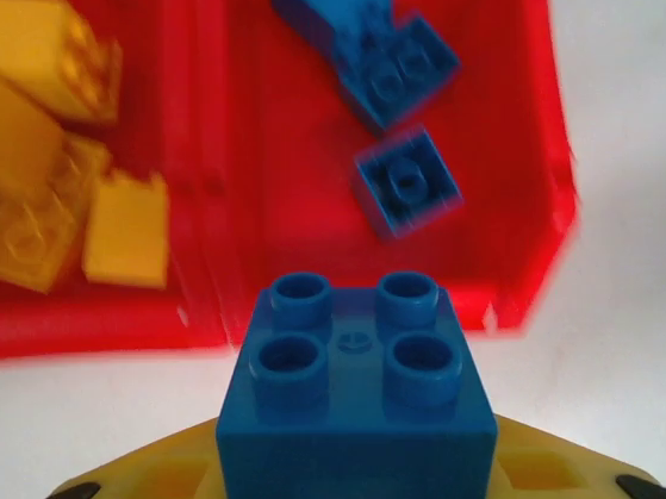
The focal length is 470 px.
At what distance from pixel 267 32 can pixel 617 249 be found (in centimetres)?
20.2

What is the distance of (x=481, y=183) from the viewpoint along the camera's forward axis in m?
0.201

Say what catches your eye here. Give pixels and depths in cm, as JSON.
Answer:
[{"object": "red tray", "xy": [539, 209], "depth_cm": 15.7}]

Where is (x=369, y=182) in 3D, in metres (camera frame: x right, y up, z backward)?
(0.015, 0.027, -0.190)

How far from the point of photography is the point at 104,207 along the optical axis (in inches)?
7.49

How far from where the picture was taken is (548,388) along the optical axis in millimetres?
220

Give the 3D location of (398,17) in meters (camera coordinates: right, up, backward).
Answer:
(0.032, 0.113, -0.227)

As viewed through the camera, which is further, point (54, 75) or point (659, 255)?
point (659, 255)

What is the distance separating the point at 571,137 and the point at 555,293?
0.079 m

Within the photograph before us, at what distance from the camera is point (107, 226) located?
0.189 meters

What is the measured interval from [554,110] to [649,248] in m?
0.122

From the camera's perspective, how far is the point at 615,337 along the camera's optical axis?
0.222 m

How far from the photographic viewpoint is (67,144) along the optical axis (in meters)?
0.201

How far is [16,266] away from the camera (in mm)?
189

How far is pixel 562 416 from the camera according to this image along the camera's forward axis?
0.717 feet

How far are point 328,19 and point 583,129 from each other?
0.460 ft

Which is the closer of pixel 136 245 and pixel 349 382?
pixel 349 382
